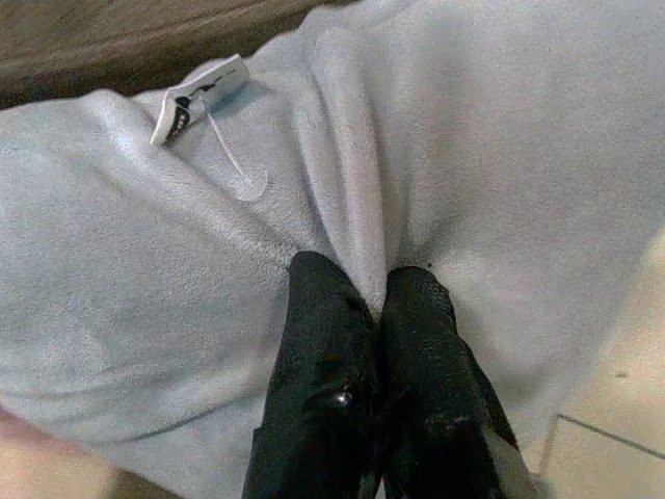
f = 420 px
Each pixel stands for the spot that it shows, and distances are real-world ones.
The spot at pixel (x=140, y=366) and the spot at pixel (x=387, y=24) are 4.0 inches apart.
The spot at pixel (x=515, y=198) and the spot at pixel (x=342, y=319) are 2.1 inches apart.
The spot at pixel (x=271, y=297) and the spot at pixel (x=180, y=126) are 1.9 inches apart.
